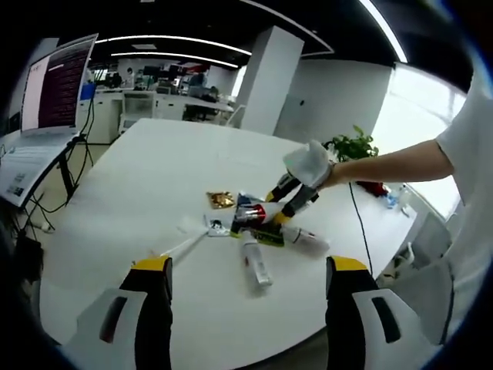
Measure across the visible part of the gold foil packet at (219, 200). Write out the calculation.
Real span ~ 6.2 cm
Edges: (209, 200), (234, 200)
Span in the image = 234 - 209 = 25 px
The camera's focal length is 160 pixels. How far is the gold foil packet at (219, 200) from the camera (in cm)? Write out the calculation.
Distance from the camera = focal length * real span / span in the image = 160 * 6.2 / 25 = 39.7 cm
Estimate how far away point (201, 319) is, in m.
0.159
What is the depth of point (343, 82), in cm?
225.1
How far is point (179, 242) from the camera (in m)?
0.261
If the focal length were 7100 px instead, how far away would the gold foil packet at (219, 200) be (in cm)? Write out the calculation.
Distance from the camera = focal length * real span / span in the image = 7100 * 6.2 / 25 = 1760.8 cm
